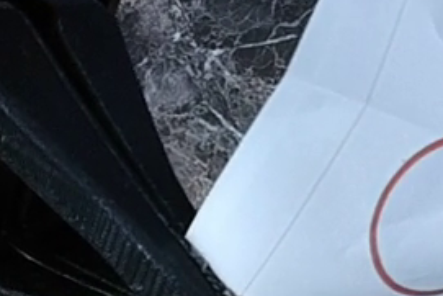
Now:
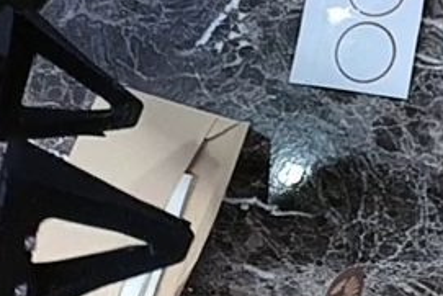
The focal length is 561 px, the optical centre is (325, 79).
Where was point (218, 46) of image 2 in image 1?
out of view
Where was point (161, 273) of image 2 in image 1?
out of view
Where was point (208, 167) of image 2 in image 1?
out of view
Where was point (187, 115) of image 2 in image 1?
out of view
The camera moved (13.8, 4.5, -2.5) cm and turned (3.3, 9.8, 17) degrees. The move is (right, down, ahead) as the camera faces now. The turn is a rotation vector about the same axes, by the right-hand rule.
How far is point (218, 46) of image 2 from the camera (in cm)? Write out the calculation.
In image 1: out of view, so can't triangulate
Depth ≈ 33.1 cm
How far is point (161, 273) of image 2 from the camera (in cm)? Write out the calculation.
In image 1: out of view, so can't triangulate
Depth ≈ 27.3 cm
